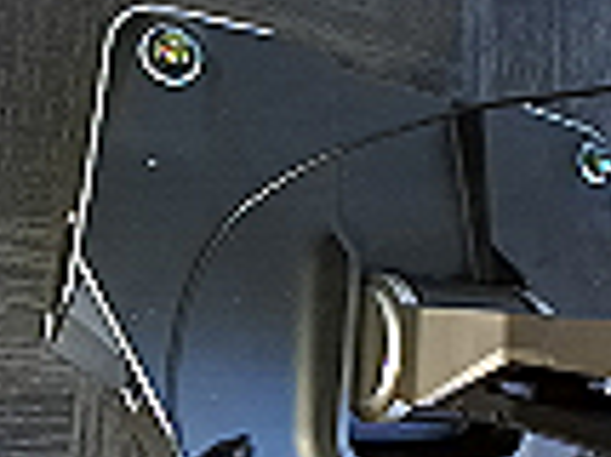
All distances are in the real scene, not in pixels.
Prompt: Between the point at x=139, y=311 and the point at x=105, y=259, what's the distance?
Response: 4.9 cm

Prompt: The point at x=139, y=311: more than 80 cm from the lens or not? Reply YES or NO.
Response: NO

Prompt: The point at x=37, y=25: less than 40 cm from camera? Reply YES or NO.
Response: NO

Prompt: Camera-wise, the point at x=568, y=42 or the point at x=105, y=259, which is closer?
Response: the point at x=105, y=259

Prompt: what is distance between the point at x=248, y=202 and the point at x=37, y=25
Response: 46.6 cm

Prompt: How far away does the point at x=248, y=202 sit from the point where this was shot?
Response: 46.2 cm

